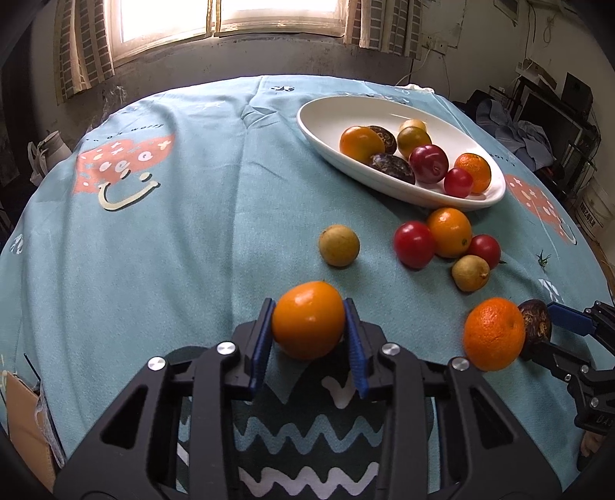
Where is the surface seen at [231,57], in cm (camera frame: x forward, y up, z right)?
(71.9, 77.9, -31.4)

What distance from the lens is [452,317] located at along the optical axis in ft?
0.42

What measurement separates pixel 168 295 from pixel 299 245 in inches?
3.53

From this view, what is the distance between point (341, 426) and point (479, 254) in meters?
0.14

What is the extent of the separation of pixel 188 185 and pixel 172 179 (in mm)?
23

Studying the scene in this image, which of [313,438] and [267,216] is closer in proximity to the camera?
[313,438]

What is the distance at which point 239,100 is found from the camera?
0.30 metres

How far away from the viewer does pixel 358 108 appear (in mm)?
298

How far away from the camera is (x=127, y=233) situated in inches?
5.75

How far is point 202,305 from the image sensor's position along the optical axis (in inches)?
4.78

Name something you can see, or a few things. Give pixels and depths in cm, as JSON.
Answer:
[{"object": "teal tablecloth", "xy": [173, 250], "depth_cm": 14.2}]

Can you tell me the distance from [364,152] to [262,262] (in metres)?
0.13

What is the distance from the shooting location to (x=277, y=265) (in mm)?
144

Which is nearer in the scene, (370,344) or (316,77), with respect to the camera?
(370,344)

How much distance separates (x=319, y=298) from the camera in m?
0.10

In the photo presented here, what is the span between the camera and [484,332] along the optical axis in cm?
9.5

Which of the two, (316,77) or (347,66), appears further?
(347,66)

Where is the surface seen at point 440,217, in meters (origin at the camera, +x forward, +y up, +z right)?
(0.147, 0.018, 0.094)
